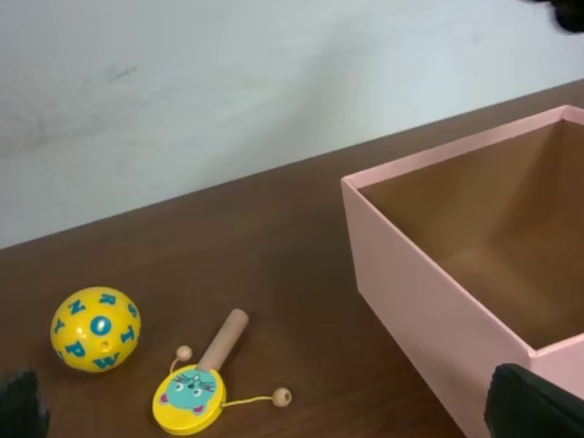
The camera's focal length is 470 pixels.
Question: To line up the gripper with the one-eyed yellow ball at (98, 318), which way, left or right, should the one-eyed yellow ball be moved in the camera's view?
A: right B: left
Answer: A

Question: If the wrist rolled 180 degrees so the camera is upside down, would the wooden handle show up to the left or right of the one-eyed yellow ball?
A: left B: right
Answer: A

